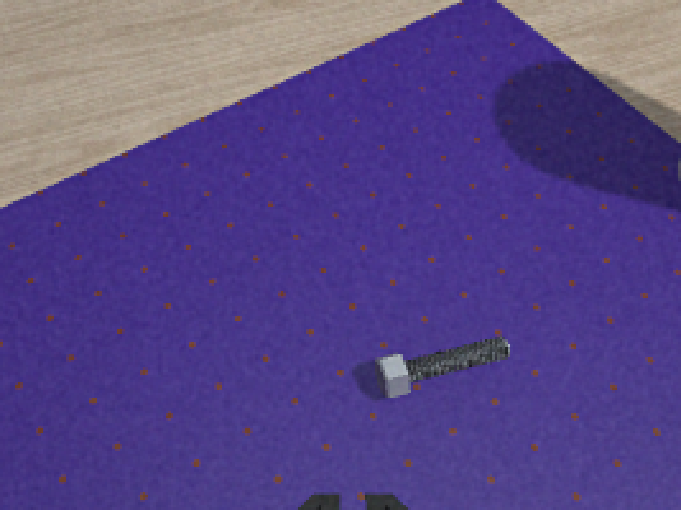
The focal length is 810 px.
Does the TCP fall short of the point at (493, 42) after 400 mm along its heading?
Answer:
nope
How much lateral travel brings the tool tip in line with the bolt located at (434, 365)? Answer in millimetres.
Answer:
right by 28 mm
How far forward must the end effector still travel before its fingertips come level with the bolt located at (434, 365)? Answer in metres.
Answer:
0.116 m
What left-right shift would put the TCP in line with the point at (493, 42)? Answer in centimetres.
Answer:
right by 6.8 cm
